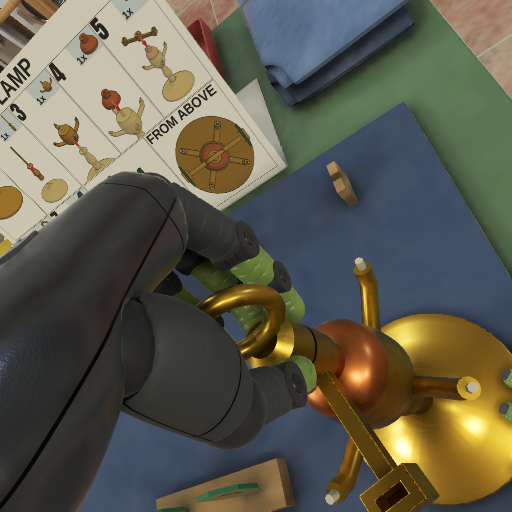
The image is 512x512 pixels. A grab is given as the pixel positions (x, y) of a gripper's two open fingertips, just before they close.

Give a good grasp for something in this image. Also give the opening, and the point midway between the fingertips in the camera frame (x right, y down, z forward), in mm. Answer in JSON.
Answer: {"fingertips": [[333, 195], [359, 179]], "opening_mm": 33, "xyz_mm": [99, -75, 490]}

